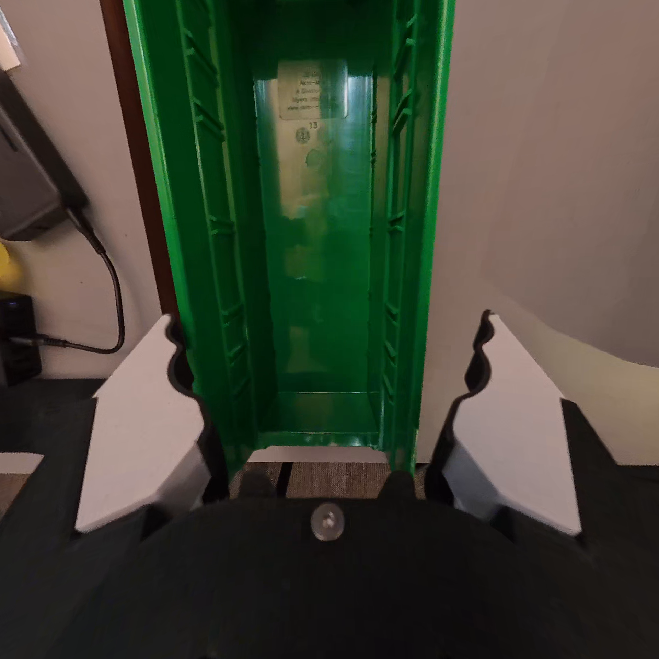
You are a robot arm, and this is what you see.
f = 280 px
**Question:** Can you tell how far the surface at (409, 219) is from the camera? No need to be exact. Answer in a sentence.
**Answer:** The camera is separated from the surface at (409, 219) by 12 centimeters.

**Question:** Of the surface at (417, 196) and the surface at (82, 46), which has the smaller depth? Answer in a sentence.
**Answer:** Out of the surface at (417, 196) and the surface at (82, 46), closest to the camera is the surface at (417, 196).

**Question:** Taking depth into account, what's the distance between the surface at (82, 46) and the surface at (409, 219)? No need to be exact. Answer in a sentence.
**Answer:** A string stretched from the surface at (82, 46) to the surface at (409, 219) would measure 23 centimeters.

**Question:** Which is nearer to us in this shot, the surface at (21, 230) or the surface at (476, 442)? Answer in a sentence.
**Answer:** Between the surface at (476, 442) and the surface at (21, 230), the nearer to the camera turns out to be the surface at (476, 442).

**Question:** How far is the surface at (341, 353) from me, looking through this camera? No need to be exact. Answer in a sentence.
**Answer:** The surface at (341, 353) has a depth from the camera of 22 centimeters.

**Question:** How far is the surface at (487, 327) from me, looking through this camera? No need to be exact. Answer in a sentence.
**Answer:** The surface at (487, 327) lies at roughly 11 centimeters from the camera.

**Question:** What is the distance between the surface at (341, 353) and the surface at (487, 327), measured point to point? No need to be exact. Answer in a sentence.
**Answer:** The 3D distance between the surface at (341, 353) and the surface at (487, 327) comes to 12 centimeters.

**Question:** Tell me the distance between the surface at (21, 230) and the surface at (476, 442). No need to be exact. Answer in a sentence.
**Answer:** Going straight from the surface at (21, 230) to the surface at (476, 442) covers 29 centimeters.

